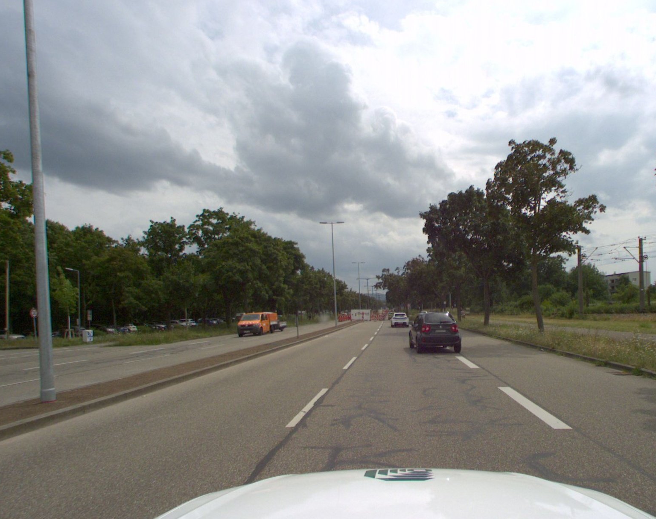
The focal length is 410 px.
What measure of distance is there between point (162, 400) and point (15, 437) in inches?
90.5

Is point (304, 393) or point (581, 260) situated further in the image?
point (581, 260)

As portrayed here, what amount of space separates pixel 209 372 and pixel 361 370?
395 centimetres

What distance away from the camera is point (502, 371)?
961cm

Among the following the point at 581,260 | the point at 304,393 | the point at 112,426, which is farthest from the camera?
the point at 581,260

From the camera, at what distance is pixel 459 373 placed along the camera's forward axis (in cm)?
932

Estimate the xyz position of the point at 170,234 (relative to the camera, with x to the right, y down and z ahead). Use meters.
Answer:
(-18.24, -2.64, 54.00)

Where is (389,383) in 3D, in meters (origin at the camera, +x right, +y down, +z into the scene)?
(1.36, 2.64, 8.62)

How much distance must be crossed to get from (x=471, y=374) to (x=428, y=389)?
7.77 ft

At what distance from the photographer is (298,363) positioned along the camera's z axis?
1279cm

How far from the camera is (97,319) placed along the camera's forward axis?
227 ft

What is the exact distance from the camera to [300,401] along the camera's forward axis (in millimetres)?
7137

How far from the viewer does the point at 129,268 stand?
4529 centimetres

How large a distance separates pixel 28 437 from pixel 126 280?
41.8 meters

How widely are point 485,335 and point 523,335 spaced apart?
674 cm

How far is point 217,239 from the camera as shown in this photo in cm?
5196

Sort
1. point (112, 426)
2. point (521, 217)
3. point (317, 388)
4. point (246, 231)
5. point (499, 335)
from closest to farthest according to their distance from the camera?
1. point (112, 426)
2. point (317, 388)
3. point (521, 217)
4. point (499, 335)
5. point (246, 231)

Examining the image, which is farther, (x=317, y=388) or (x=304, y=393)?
(x=317, y=388)

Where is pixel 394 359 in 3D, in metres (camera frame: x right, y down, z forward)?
(2.18, 3.19, 13.00)

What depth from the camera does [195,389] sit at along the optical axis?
8.85 m

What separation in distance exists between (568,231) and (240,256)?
34.7 m

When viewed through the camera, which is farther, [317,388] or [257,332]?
[257,332]

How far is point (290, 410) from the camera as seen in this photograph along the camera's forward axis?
6.39 m
